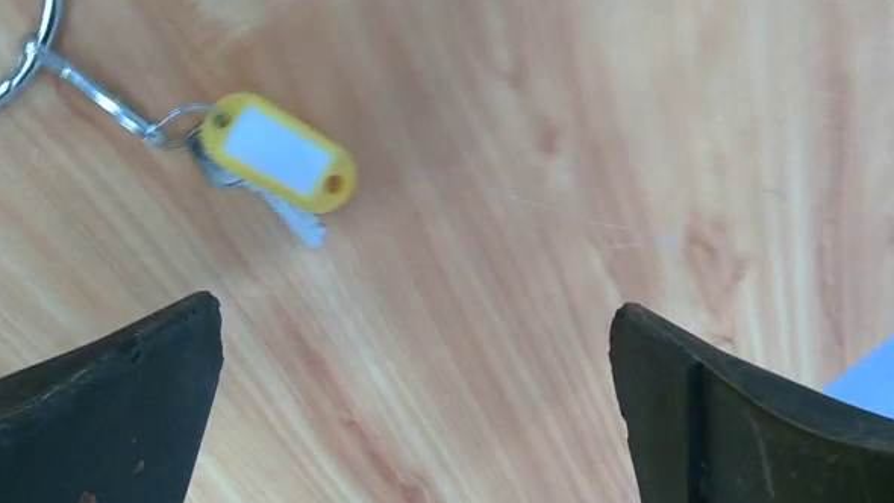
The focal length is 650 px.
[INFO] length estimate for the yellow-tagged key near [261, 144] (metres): 0.048
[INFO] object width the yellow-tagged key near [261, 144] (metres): 0.022
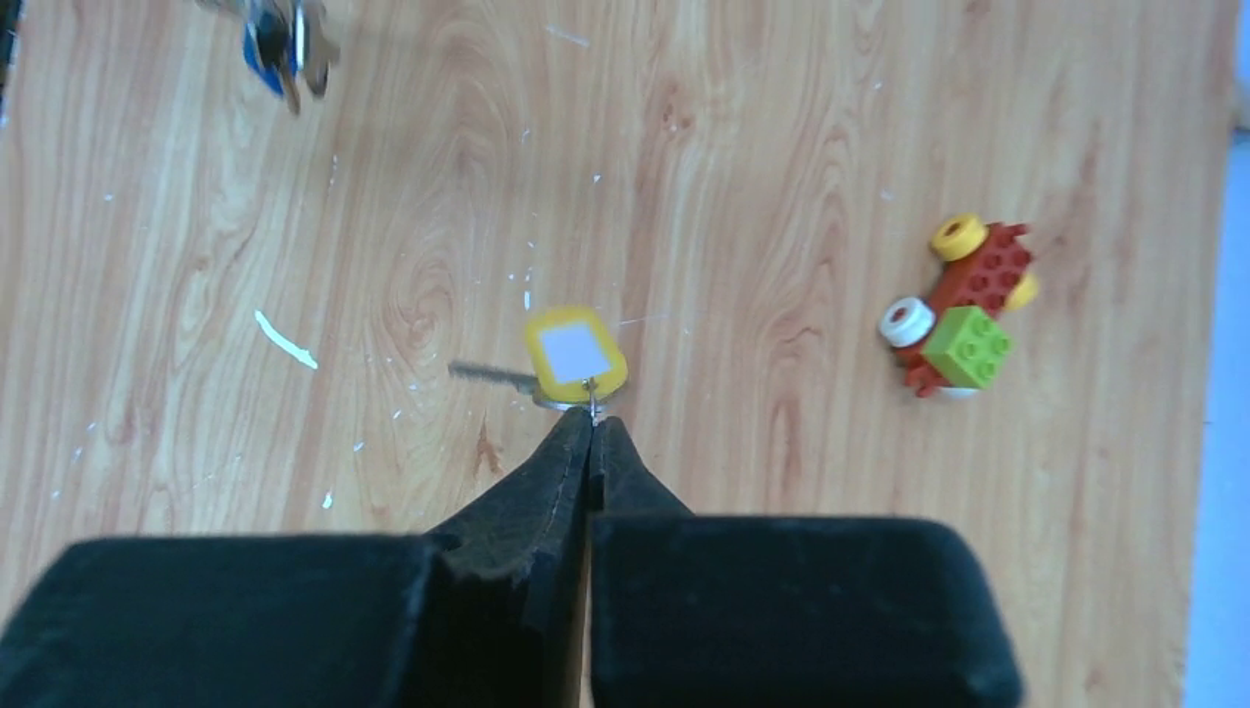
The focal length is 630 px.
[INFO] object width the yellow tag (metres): 0.021
